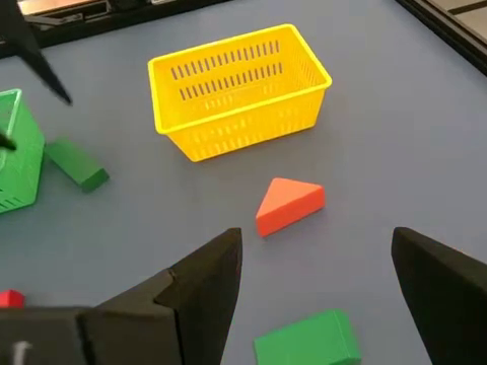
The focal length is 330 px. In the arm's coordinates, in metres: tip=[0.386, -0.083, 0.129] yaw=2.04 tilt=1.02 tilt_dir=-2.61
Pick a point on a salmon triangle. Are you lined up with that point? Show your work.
Salmon triangle: at (289, 204)
Going straight down, the gripper lands at: (321, 331)
Offset right in the picture ≈ -0.017 m
Offset up in the picture ≈ 0.087 m
Picture right, in the arm's axes = (cos(yaw), sin(yaw)) = (cos(2.04), sin(2.04)) = (-0.452, 0.892)
Picture up, in the arm's axes = (-sin(yaw), cos(yaw)) = (-0.892, -0.452)
Move = offset right · picture right + offset up · picture up = -0.017 · (-0.452, 0.892) + 0.087 · (-0.892, -0.452) = (-0.070, -0.054) m
New position = tip + move = (0.386, -0.083) + (-0.070, -0.054) = (0.316, -0.137) m
Distance to move = √((-0.070)² + (-0.054)²) = 0.088 m
Lined up (within 0.02 m)? 0.088 ≥ 0.02, so no
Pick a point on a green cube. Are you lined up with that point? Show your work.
Green cube: at (306, 338)
Going straight down, the gripper lands at: (321, 331)
Offset right in the picture ≈ -0.009 m
Offset up in the picture ≈ -0.002 m
Picture right, in the arm's axes = (cos(yaw), sin(yaw)) = (cos(2.04), sin(2.04)) = (-0.452, 0.892)
Picture up, in the arm's axes = (-sin(yaw), cos(yaw)) = (-0.892, -0.452)
Move = offset right · picture right + offset up · picture up = -0.009 · (-0.452, 0.892) + (-0.002) · (-0.892, -0.452) = (0.006, -0.007) m
New position = tip + move = (0.386, -0.083) + (0.006, -0.007) = (0.392, -0.090) m
Distance to move = √(0.006² + (-0.007)²) = 0.009 m
Lined up (within 0.02 m)? 0.009 < 0.02, so yes
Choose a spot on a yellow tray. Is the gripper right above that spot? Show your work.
Yellow tray: at (238, 91)
Going straight down, the gripper lands at: (321, 331)
Offset right in the picture ≈ -0.074 m
Offset up in the picture ≈ 0.250 m
Picture right, in the arm's axes = (cos(yaw), sin(yaw)) = (cos(2.04), sin(2.04)) = (-0.452, 0.892)
Picture up, in the arm's axes = (-sin(yaw), cos(yaw)) = (-0.892, -0.452)
Move = offset right · picture right + offset up · picture up = -0.074 · (-0.452, 0.892) + 0.250 · (-0.892, -0.452) = (-0.190, -0.179) m
New position = tip + move = (0.386, -0.083) + (-0.190, -0.179) = (0.196, -0.262) m
Distance to move = √((-0.190)² + (-0.179)²) = 0.261 m
Lined up (within 0.02 m)? 0.261 ≥ 0.02, so no
